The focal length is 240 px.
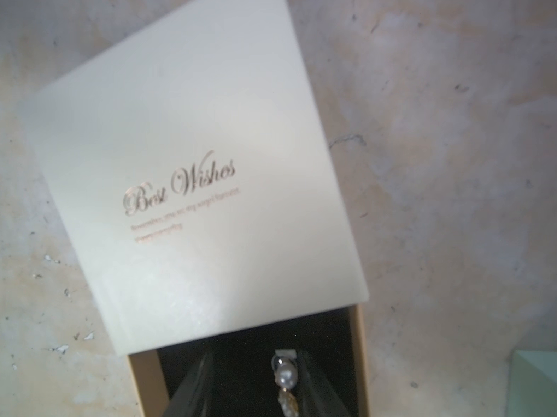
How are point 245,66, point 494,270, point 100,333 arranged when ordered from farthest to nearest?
point 100,333 > point 494,270 > point 245,66

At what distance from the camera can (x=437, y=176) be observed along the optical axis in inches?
4.00

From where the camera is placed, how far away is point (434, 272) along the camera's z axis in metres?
0.105

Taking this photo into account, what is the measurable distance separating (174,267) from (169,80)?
5.5 centimetres

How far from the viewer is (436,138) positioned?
0.329 feet

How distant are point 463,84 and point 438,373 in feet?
0.364

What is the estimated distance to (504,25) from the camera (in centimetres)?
9.5

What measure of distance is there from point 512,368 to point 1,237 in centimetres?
26.5

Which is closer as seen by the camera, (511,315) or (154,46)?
(154,46)

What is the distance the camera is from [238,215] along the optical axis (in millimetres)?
73

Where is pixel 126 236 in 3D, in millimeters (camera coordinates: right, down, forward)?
(-52, 9, 76)

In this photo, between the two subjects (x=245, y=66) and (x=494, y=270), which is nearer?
(x=245, y=66)

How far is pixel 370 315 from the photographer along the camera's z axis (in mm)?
108

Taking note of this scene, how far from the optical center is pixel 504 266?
4.03 inches

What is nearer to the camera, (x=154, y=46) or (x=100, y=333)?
(x=154, y=46)

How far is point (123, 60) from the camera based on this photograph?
7.3cm

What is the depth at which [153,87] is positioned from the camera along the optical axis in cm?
7.3

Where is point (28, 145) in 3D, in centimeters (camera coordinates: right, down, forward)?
(-13.3, -3.2, 11.6)

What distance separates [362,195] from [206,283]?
71 mm

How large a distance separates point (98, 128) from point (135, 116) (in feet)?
0.047

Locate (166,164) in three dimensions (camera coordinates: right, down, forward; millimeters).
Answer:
(-36, -13, 74)

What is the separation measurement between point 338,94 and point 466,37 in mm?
46

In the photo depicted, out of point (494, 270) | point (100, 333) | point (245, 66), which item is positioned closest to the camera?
point (245, 66)
